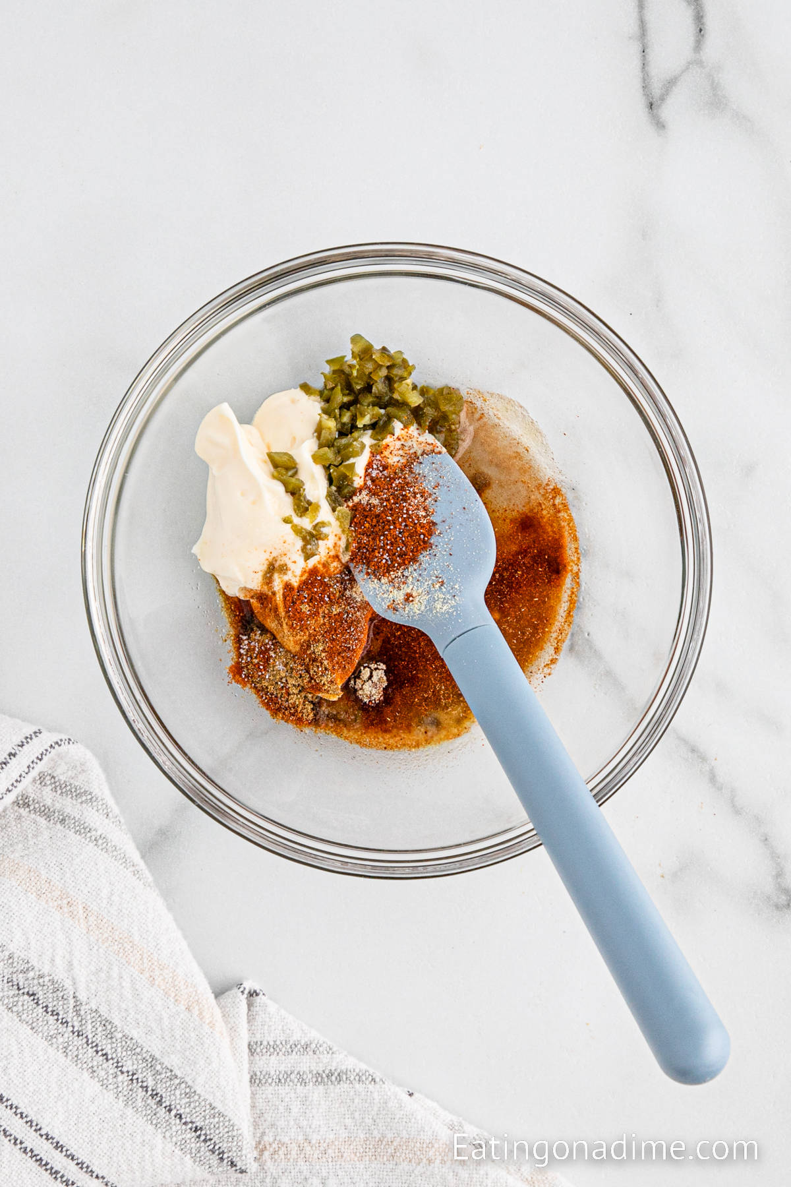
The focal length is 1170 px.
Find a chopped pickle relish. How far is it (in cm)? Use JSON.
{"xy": [354, 417], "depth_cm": 37.1}
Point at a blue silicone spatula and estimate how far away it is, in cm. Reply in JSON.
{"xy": [547, 775], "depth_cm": 34.4}
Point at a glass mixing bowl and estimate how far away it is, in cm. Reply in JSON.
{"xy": [443, 348], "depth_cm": 40.7}
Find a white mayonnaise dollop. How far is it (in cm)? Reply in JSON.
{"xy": [259, 492], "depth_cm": 35.7}
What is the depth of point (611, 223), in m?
0.411
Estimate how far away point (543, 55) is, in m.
0.411
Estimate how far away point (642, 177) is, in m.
0.413
